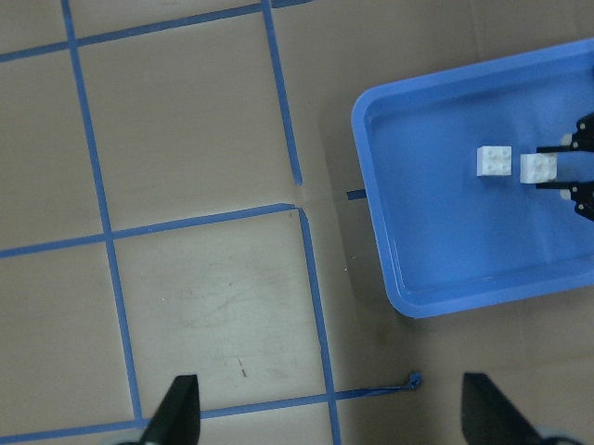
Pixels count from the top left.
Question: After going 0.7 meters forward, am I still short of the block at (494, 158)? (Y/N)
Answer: N

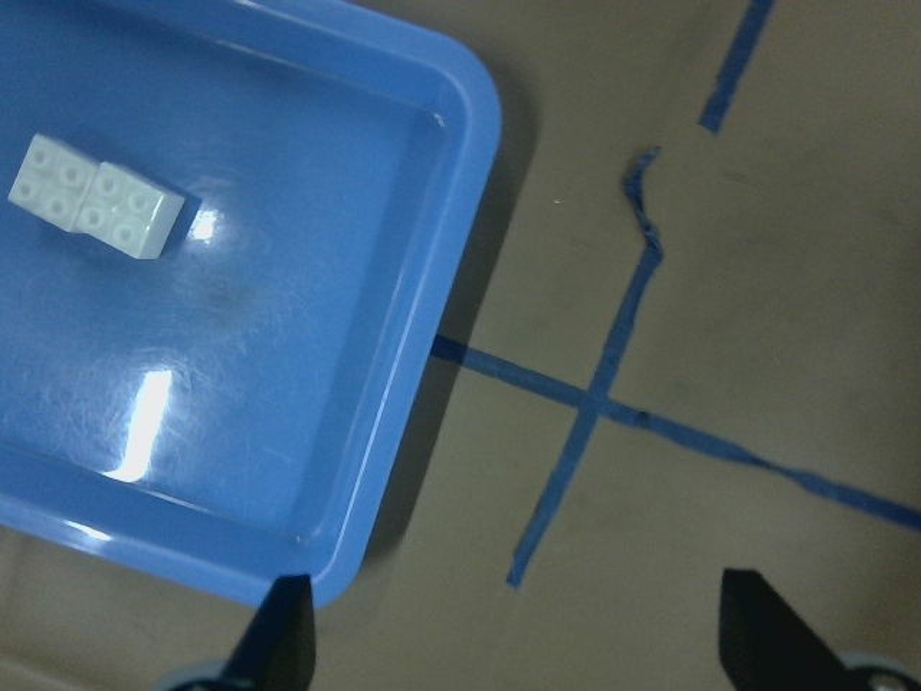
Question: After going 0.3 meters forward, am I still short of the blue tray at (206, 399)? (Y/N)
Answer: N

